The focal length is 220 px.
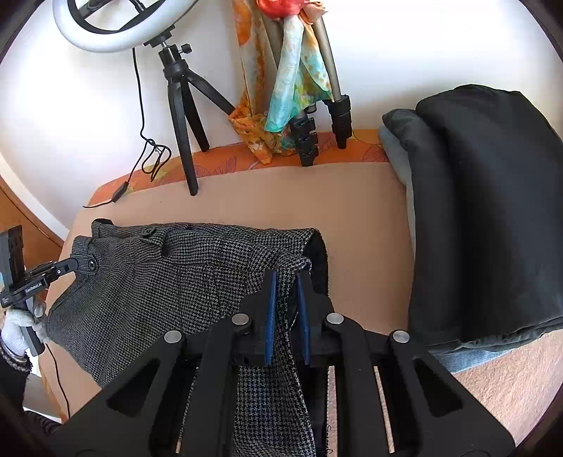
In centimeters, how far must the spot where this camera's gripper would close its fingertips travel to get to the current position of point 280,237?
4.4

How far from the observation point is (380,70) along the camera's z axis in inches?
7.89

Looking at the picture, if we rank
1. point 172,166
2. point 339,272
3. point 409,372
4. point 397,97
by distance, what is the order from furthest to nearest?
point 172,166
point 397,97
point 339,272
point 409,372

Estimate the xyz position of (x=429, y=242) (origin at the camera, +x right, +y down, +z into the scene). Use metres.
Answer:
(0.091, 0.012, 0.114)

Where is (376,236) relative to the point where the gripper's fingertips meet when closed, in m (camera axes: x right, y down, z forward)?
(0.085, -0.025, 0.058)

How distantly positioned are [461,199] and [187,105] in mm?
328

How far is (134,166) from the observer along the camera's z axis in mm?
420

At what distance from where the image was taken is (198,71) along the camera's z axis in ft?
0.773

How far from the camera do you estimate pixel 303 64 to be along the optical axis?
0.515 feet

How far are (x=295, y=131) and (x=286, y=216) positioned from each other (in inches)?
3.49

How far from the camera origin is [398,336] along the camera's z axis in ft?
0.213

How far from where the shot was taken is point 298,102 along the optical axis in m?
0.185

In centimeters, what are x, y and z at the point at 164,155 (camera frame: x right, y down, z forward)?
(-23.5, -13.5, 37.5)

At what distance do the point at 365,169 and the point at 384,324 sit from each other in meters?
0.170

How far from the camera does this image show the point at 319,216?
0.708ft

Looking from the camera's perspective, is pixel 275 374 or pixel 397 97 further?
pixel 397 97

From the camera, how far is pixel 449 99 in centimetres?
14.3

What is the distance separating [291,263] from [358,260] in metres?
0.076

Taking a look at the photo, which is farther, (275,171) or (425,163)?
(275,171)

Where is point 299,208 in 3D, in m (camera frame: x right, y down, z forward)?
(0.018, -0.015, 0.228)

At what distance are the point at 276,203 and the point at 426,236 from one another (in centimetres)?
16.0

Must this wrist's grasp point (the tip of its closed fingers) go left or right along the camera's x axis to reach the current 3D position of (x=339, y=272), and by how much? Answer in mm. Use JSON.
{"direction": "right", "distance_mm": 47}

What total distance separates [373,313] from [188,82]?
1.048 ft

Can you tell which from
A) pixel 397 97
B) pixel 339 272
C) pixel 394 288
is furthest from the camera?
pixel 397 97

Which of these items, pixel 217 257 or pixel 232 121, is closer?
pixel 217 257

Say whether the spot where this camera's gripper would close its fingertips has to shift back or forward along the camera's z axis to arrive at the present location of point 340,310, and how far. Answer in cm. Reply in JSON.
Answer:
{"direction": "forward", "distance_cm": 3.0}

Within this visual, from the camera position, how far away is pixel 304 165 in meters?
0.256
